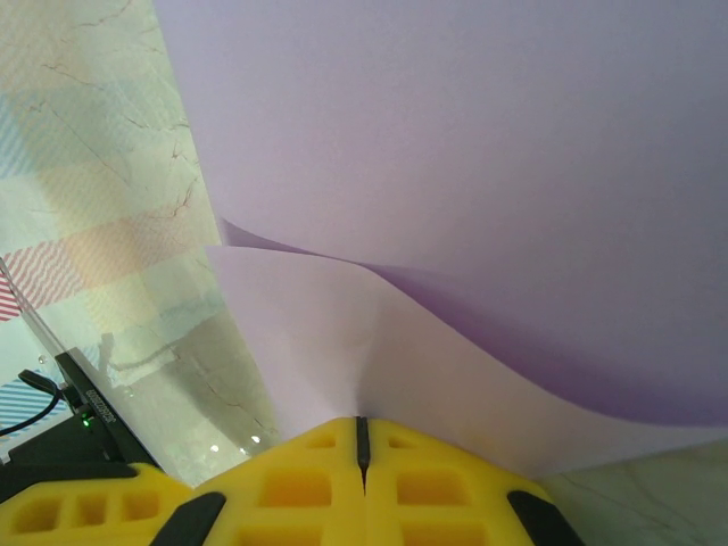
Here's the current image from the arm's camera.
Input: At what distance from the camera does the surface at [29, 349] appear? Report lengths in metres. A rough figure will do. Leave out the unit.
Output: 0.57
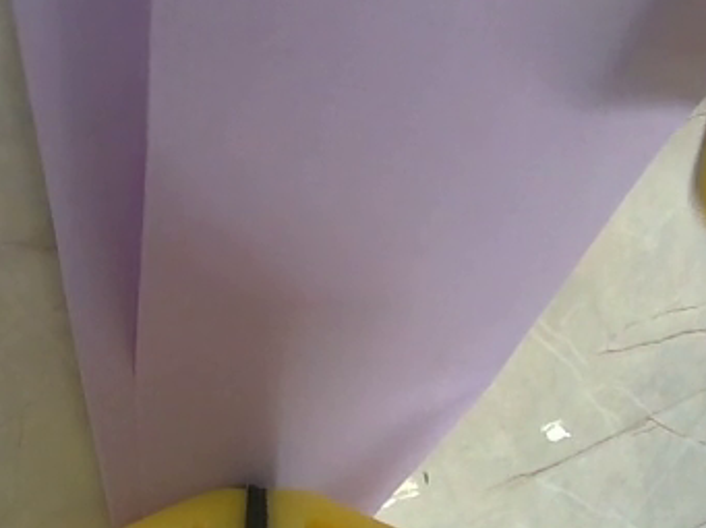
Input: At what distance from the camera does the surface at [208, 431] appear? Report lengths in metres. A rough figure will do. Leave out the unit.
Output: 0.08
